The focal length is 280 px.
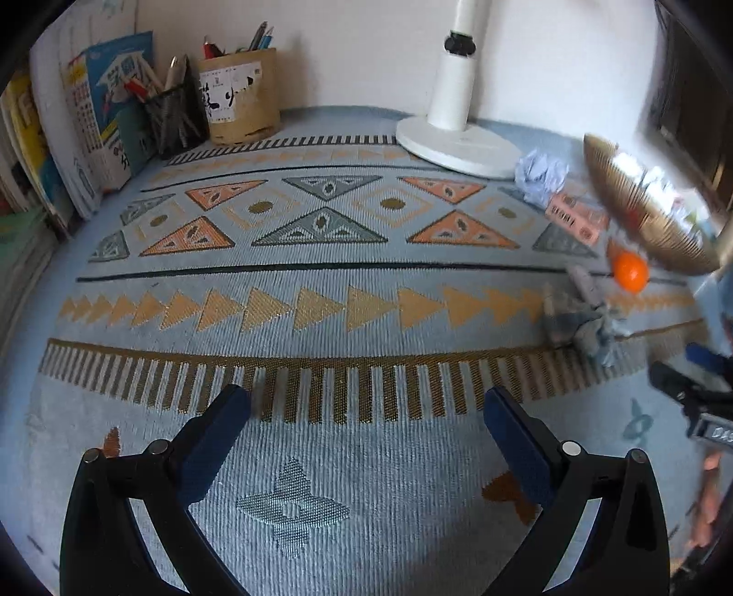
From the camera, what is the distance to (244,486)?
0.090m

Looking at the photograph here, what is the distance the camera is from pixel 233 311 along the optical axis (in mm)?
140

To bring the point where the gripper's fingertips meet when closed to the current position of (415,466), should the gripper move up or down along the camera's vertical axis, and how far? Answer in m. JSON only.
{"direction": "down", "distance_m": 0.030}

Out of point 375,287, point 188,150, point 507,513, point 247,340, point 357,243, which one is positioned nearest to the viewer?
point 507,513

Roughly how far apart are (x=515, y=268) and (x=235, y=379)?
18.0 cm

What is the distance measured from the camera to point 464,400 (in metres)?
0.117

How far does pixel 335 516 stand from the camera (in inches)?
3.40

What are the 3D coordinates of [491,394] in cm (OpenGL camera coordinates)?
(5.0, -3.4, -9.8)

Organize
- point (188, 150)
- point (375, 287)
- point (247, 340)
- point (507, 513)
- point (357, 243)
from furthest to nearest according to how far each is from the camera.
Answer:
point (188, 150) > point (357, 243) > point (375, 287) > point (247, 340) > point (507, 513)

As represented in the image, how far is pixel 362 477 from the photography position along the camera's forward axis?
9.7cm

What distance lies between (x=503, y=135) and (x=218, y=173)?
0.386 meters

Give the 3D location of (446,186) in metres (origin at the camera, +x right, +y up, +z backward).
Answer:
(0.074, 0.106, -0.227)

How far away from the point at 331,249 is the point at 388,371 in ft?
0.275

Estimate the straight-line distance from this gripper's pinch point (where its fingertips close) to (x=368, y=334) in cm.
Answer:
2.2

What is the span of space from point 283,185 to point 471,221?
155mm

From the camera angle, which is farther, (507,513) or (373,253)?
(373,253)

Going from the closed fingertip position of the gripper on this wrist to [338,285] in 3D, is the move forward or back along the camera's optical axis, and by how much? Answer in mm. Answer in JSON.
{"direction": "forward", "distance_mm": 23}

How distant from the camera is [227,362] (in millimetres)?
122

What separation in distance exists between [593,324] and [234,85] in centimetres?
38.4

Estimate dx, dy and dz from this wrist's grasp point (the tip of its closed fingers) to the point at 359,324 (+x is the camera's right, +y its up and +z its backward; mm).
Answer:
(-2, 26, -8)

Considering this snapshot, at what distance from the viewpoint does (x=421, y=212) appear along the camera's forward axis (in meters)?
0.198

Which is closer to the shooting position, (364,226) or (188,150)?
(364,226)

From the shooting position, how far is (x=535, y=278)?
0.542ft

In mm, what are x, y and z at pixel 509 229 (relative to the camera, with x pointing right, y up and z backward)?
(115, 60, -195)

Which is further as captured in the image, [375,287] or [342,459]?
[375,287]

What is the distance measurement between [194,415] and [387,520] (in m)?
0.095

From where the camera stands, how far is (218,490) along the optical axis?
0.087 m
